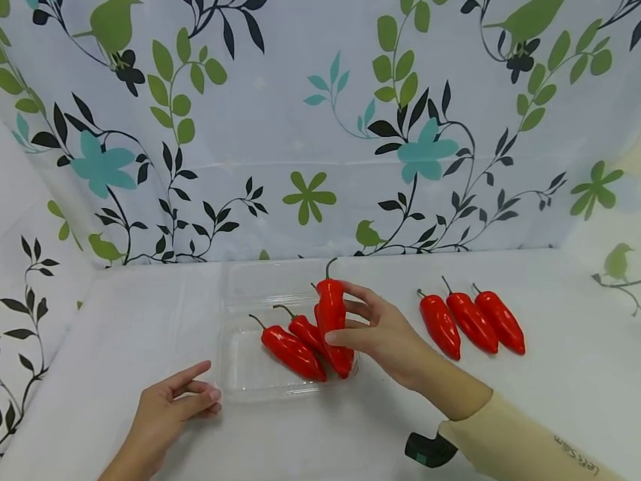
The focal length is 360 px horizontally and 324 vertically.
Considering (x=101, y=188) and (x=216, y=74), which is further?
(x=101, y=188)

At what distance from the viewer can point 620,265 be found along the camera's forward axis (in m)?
0.710

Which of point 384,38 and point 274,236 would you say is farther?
point 274,236

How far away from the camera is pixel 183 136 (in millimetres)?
565

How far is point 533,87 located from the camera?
1.901 ft

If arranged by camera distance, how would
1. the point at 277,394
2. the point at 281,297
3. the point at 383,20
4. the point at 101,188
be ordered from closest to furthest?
the point at 383,20 < the point at 277,394 < the point at 101,188 < the point at 281,297

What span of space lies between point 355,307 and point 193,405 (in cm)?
24.6

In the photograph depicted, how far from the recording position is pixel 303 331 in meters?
0.572

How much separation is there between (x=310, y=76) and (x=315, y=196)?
0.235 m

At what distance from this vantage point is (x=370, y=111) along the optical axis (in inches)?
22.49

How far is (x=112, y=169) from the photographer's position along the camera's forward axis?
59.5 centimetres

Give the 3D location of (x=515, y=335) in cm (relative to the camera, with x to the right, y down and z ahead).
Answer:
(31.8, 17.3, 62.0)

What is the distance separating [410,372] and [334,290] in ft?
0.452

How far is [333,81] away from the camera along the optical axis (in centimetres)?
53.2

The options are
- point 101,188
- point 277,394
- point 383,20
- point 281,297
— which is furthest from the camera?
point 281,297

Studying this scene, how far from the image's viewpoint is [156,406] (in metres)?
0.425

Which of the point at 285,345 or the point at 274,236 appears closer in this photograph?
the point at 285,345

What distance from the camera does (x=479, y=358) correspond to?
602 millimetres

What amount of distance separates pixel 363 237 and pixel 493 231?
0.280 m

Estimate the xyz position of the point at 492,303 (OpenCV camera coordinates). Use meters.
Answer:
(0.297, 0.122, 0.654)

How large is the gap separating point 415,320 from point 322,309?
257 mm

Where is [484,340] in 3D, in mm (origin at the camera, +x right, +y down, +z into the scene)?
(262, 179, 605)

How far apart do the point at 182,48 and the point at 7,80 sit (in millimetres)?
260
